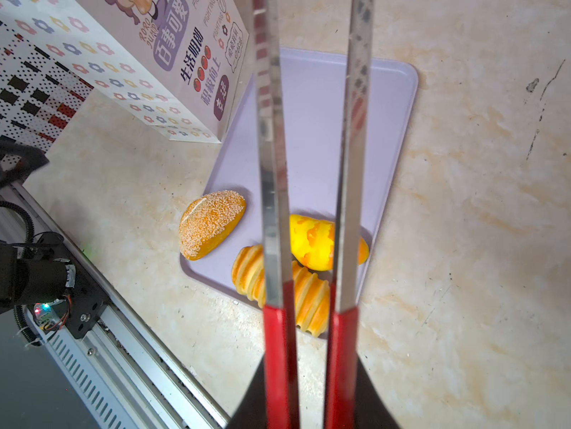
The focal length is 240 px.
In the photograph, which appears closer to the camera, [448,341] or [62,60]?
[448,341]

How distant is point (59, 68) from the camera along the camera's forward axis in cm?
56.2

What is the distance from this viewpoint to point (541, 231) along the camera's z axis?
0.819ft

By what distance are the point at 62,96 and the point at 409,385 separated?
0.834 m

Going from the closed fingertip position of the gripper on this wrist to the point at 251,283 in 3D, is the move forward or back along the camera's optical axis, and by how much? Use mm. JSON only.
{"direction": "forward", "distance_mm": 206}

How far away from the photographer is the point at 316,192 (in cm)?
34.4

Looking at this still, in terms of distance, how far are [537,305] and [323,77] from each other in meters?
0.397

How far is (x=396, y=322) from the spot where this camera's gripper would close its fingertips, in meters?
0.235

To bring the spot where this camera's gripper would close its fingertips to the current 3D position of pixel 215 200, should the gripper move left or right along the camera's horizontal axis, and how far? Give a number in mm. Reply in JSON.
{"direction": "left", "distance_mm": 102}

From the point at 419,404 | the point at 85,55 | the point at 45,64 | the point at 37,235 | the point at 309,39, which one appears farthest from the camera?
the point at 45,64

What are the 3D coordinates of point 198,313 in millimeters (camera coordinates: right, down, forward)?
(-124, 134, 365)

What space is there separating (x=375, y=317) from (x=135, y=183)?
0.450 m

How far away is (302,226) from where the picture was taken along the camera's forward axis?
0.304 meters

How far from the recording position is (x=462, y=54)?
0.322m

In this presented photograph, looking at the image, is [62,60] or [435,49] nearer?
[62,60]

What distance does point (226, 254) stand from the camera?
14.57 inches

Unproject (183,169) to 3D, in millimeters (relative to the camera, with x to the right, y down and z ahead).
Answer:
(-173, -73, 434)

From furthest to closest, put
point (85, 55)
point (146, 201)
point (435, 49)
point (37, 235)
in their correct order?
point (37, 235), point (146, 201), point (435, 49), point (85, 55)

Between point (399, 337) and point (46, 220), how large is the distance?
2.108 feet

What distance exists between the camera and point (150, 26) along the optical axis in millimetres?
273

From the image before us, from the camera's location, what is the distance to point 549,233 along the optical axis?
0.247 m

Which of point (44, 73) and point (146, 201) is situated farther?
point (44, 73)

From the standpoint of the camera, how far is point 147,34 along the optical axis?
0.890 feet

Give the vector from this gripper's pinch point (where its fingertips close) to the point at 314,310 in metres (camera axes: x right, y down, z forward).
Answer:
(0.025, 0.053, 0.177)

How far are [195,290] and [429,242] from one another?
0.334 meters

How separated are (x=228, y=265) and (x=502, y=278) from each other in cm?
35.0

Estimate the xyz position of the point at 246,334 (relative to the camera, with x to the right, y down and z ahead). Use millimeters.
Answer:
(-50, 152, 336)
